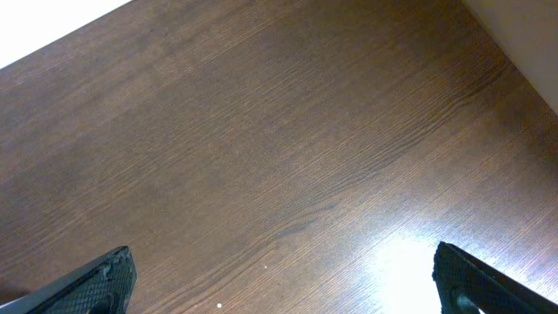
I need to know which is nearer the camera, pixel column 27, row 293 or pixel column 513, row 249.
pixel column 27, row 293
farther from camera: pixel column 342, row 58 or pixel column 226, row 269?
pixel column 342, row 58
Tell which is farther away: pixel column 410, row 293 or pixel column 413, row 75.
pixel column 413, row 75
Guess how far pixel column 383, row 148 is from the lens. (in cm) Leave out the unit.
42.2
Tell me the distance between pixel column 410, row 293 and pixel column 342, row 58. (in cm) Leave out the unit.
34.5
